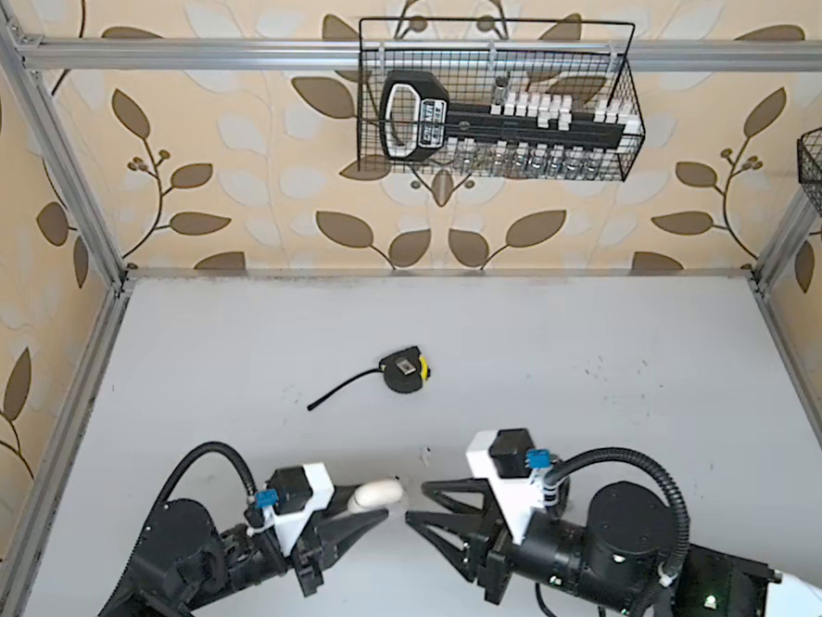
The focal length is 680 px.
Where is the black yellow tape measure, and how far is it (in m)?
(405, 371), 1.051 m
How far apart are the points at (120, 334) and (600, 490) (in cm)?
90.2
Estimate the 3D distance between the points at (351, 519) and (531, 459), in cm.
20.2
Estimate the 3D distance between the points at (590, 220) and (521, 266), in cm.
14.8
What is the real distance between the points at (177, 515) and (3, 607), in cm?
53.1
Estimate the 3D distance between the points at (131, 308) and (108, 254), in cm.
11.1
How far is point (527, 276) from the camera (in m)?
1.224
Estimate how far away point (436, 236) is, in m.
1.197
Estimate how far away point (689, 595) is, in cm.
48.2
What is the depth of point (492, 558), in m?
0.541
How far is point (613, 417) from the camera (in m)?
1.043
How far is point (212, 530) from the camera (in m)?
0.557
